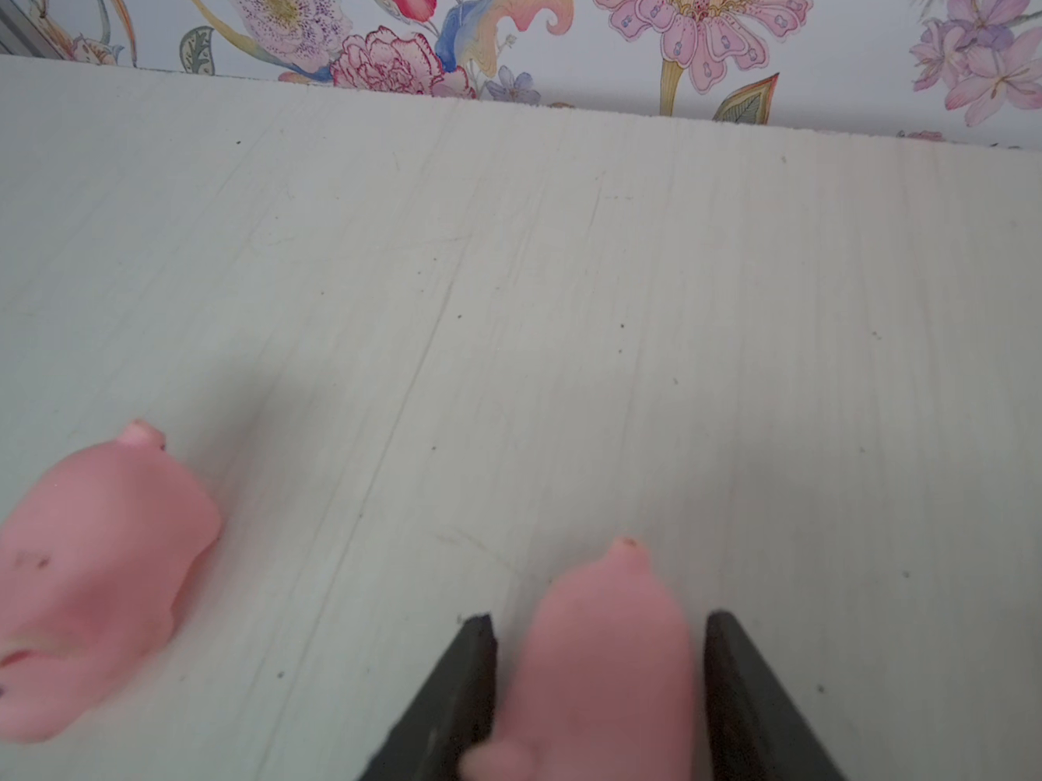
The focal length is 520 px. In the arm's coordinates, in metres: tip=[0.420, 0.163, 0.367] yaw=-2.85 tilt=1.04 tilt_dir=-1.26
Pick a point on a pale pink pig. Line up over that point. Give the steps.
Pale pink pig: at (41, 623)
Going straight down, the gripper lands at: (591, 645)
Error right in the picture ~ -0.090 m
Error up in the picture ~ 0.002 m
Picture right, in the arm's axes = (cos(yaw), sin(yaw)) = (cos(-2.85), sin(-2.85)) = (-0.958, -0.287)
Picture up, in the arm's axes = (-sin(yaw), cos(yaw)) = (0.287, -0.958)
Move = error right * picture right + error up * picture up = -0.090 * (-0.958, -0.287) + 0.002 * (0.287, -0.958) = (0.087, 0.024) m
Goal = tip + move = (0.420, 0.163) + (0.087, 0.024) = (0.507, 0.187) m
Length of the move = sqrt(0.087**2 + 0.024**2) = 0.090 m
Lined up before moving (within 0.02 m)? 0.090 >= 0.02, so no
